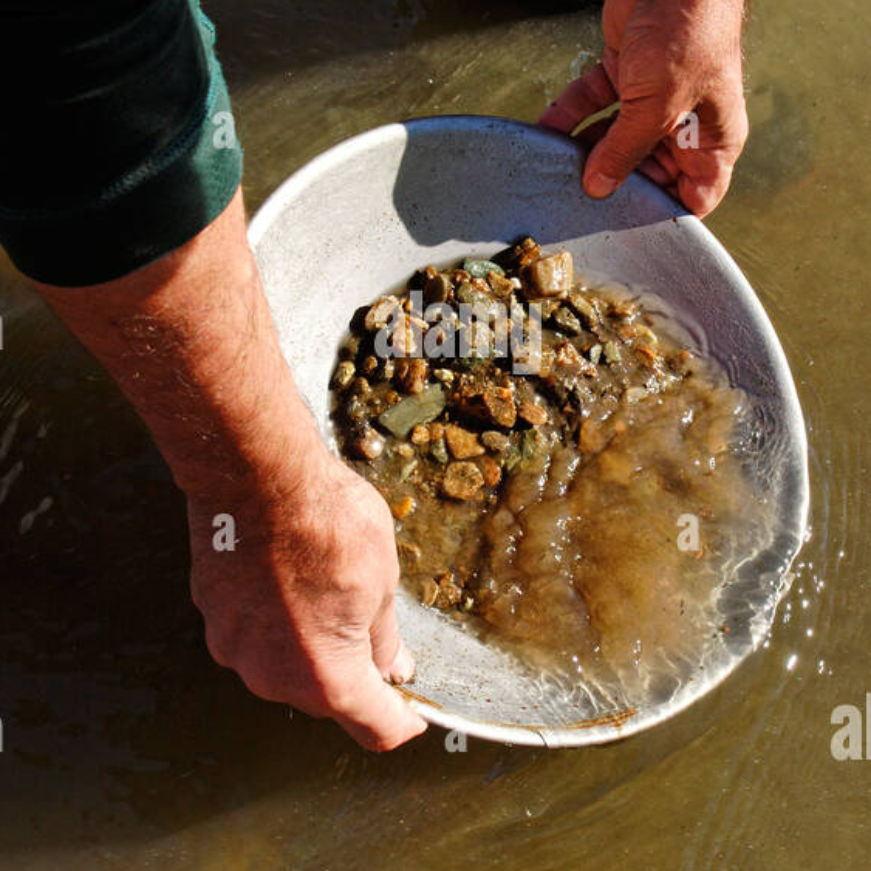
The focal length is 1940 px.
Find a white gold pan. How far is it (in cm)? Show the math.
Location: (611, 239)
Edge pixels: (406, 124), (696, 698)
Span in the image = sqrt((696 - 406)^2 + (698 - 124)^2) = 643 px
Real span: about 37.5 cm
Depth = focal length * real span / span in the image = 1940 * 37.5 / 643 = 113.1 cm
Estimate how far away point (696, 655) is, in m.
1.034
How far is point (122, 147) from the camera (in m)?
0.699
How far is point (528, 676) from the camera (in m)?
1.035
